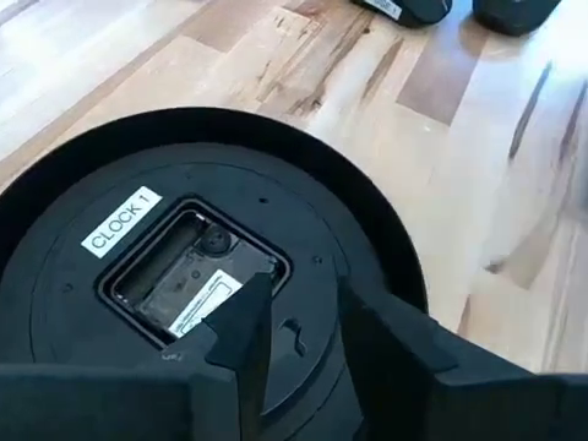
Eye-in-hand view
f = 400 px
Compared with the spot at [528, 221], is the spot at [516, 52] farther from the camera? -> Yes.
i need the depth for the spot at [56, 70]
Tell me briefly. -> It's roughly 0.275 m from the lens.
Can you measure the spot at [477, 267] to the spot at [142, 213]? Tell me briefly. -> 0.197 m
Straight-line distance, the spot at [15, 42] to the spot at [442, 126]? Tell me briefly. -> About 0.329 m apart.
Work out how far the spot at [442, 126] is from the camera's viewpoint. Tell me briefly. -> About 0.306 m from the camera.
